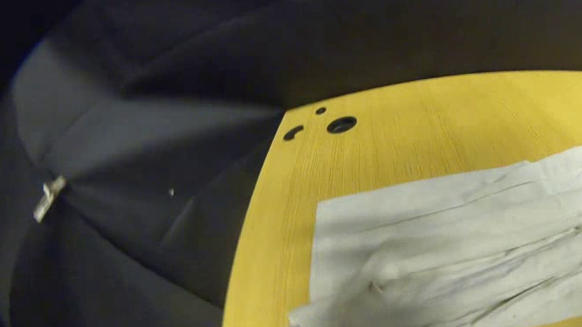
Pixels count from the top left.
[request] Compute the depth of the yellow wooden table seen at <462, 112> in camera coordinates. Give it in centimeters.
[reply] 37.3
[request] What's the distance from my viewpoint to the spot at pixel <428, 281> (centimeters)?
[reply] 18.8
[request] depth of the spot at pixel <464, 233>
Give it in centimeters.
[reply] 20.6
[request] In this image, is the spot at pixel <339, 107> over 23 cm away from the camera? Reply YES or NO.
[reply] YES
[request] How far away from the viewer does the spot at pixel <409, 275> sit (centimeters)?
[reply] 20.2
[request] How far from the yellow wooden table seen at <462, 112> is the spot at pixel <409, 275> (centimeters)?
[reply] 31.6
